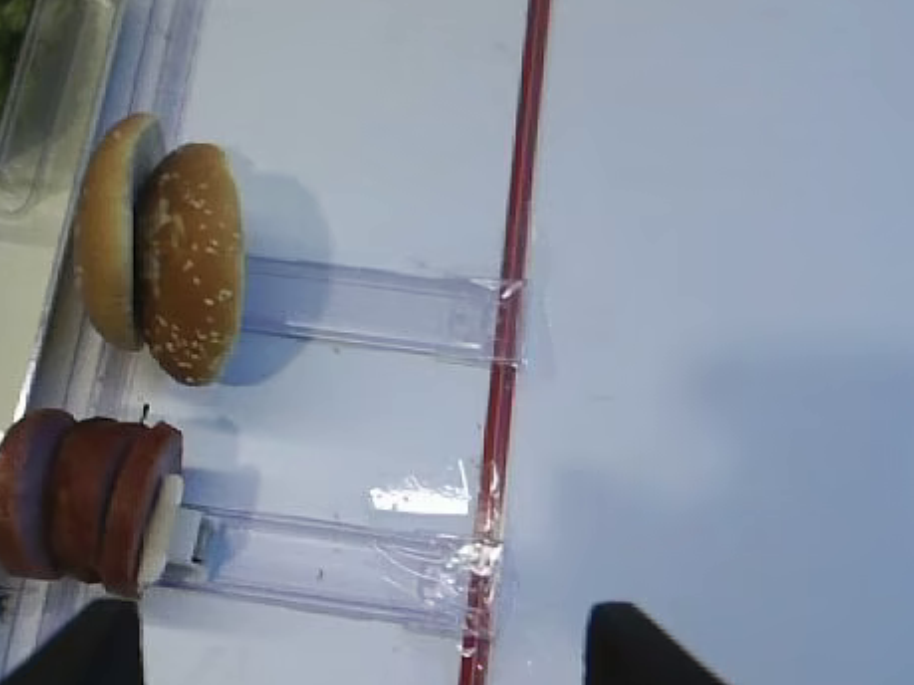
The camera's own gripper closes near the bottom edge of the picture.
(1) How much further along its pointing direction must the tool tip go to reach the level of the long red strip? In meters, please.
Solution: About 0.216 m.
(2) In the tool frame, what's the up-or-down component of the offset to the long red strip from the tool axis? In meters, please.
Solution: You need 0.164 m down.
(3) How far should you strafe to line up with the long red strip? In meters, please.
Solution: Just about 0.043 m to the right.
